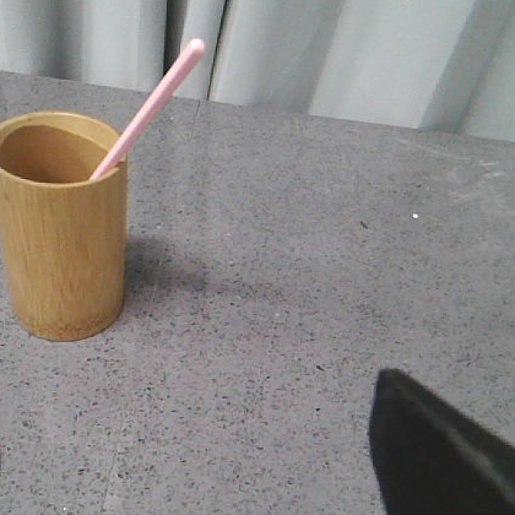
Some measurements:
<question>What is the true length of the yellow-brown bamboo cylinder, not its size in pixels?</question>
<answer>about 5.8 inches</answer>
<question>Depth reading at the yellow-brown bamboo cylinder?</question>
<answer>about 13.1 inches</answer>
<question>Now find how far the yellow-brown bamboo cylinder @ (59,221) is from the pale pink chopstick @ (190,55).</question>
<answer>about 4.6 inches</answer>
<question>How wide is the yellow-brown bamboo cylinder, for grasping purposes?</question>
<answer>about 3.0 inches</answer>
